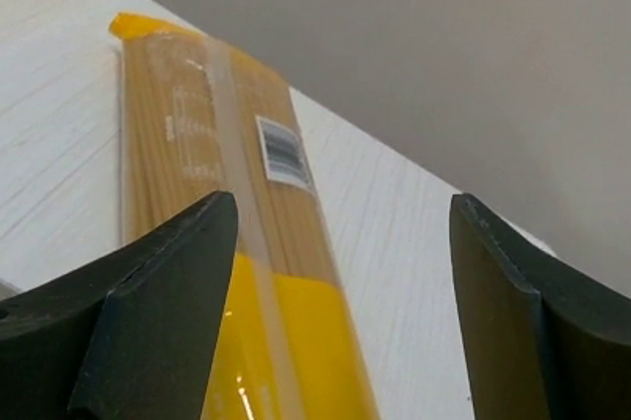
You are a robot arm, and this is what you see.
The bag at <257, 289> sits on which side of the fingers, left or right?
Left.

depth from camera for the bag at <257, 289>
In centimeters, please.
17.7 centimeters.

